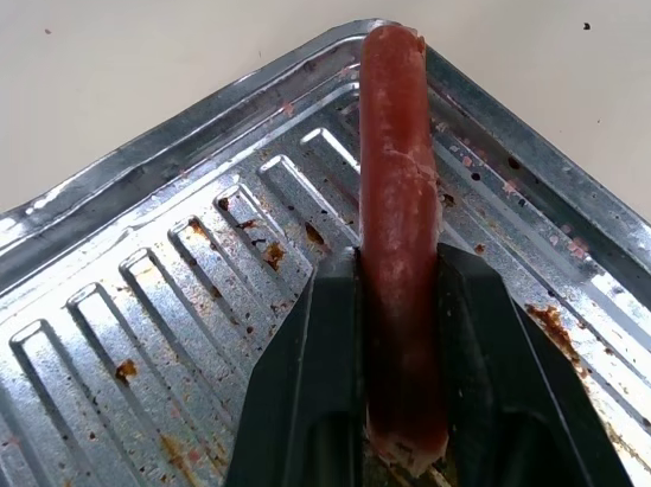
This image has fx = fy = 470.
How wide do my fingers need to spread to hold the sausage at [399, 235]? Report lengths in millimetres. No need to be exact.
Somewhere near 14 millimetres.

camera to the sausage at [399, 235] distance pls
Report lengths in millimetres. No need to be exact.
The depth is 87 millimetres.

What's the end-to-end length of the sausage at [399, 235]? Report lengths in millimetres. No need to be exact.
About 94 millimetres, I think.

